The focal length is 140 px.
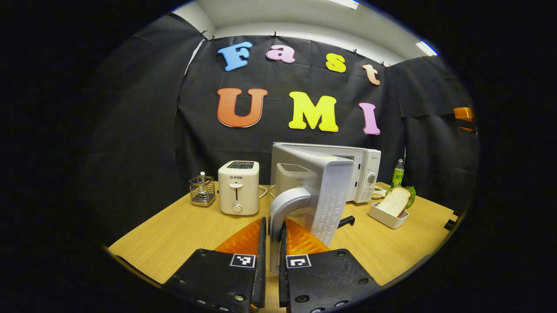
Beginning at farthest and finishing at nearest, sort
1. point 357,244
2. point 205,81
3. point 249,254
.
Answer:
1. point 205,81
2. point 357,244
3. point 249,254

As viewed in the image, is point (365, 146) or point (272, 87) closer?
point (272, 87)

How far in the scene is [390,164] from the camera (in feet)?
3.018

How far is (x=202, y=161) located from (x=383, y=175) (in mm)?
1394

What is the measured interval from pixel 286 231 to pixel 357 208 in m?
0.465

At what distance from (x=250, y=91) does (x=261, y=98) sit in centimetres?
9.0

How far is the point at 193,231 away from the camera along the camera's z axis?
0.269 meters

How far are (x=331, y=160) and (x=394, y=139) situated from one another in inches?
50.70

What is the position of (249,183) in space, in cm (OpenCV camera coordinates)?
(-8.1, 7.9, 38.8)

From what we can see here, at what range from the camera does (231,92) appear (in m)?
0.767

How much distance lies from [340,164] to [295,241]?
81 mm

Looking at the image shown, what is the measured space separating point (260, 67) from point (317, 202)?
41.13 inches

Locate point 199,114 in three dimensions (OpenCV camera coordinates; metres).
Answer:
(-0.491, -0.318, 0.742)

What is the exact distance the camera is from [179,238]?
0.716 feet

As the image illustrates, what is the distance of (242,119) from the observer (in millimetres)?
796

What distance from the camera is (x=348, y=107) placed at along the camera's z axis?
0.871 m

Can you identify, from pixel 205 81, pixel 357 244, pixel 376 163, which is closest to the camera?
pixel 357 244

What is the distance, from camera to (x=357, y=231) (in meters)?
0.294

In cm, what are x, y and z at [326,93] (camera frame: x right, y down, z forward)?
(35.1, -54.1, 85.7)

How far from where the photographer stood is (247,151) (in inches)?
32.29

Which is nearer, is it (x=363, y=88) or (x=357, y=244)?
(x=357, y=244)

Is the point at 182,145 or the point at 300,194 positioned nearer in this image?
the point at 300,194

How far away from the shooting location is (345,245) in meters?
0.238
